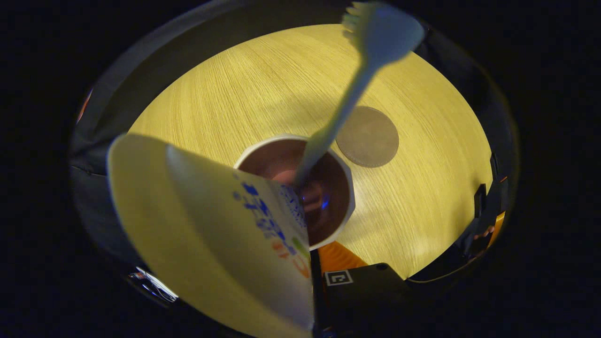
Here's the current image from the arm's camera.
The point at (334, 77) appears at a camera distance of thirteen inches.
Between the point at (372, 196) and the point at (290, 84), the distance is fifteen inches.
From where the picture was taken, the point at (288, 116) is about thirteen inches away.
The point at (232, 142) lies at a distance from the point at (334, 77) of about thirteen inches.
